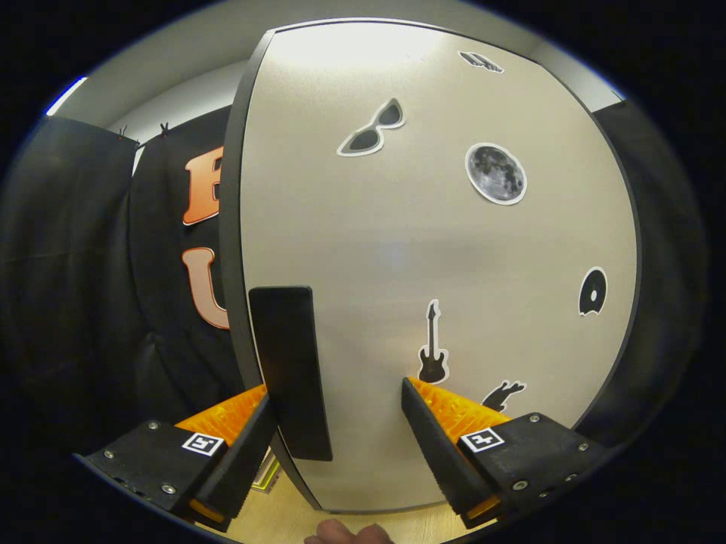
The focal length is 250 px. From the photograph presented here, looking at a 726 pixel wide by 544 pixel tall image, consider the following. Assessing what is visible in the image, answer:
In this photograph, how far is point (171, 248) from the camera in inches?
29.92

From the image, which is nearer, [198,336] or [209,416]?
[209,416]

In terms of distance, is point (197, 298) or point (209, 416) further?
point (197, 298)

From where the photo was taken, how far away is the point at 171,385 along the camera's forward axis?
0.70m

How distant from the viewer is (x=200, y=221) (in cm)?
75.3

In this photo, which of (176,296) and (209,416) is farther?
(176,296)

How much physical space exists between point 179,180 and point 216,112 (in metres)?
0.40

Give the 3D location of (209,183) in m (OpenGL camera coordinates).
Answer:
(-0.561, 0.391, -0.743)

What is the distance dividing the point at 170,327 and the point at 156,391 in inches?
13.38

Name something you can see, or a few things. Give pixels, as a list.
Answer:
- shoe cabinet door (428,250)

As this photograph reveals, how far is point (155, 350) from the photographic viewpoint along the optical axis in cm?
69.8

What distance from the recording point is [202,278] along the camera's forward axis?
2.498 ft

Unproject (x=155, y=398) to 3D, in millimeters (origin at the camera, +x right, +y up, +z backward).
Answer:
(-850, -599, -614)

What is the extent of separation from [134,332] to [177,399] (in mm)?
374

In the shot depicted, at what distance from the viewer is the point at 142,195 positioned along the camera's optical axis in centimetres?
72.1

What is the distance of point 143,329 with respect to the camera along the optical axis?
68.1 centimetres

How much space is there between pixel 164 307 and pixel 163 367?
29.5 centimetres

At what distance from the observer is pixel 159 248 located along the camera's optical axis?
0.75 meters
